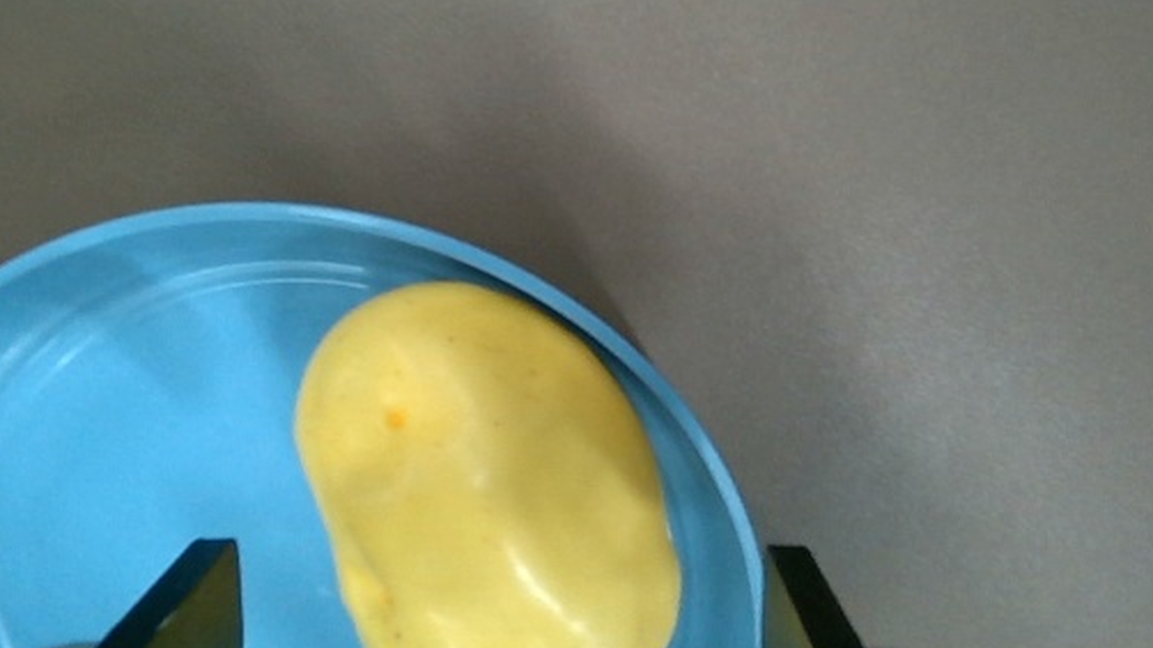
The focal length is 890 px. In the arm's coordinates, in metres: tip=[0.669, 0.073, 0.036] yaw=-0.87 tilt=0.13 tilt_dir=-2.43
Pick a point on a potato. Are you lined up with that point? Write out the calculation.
Potato: at (488, 515)
Spot straight below the gripper: (509, 563)
Offset right in the picture: about -0.002 m
Offset up in the picture: about 0.019 m
Picture right, in the arm's axes = (cos(yaw), sin(yaw)) = (cos(-0.87), sin(-0.87)) = (0.645, -0.764)
Picture up, in the arm's axes = (-sin(yaw), cos(yaw)) = (0.764, 0.645)
Move = offset right * picture right + offset up * picture up = -0.002 * (0.645, -0.764) + 0.019 * (0.764, 0.645) = (0.013, 0.014) m
Target = tip + move = (0.669, 0.073) + (0.013, 0.014) = (0.682, 0.087) m
Length of the move = sqrt(0.013^2 + 0.014^2) = 0.019 m
Lined up (within 0.02 m)? 0.019 < 0.02, so yes
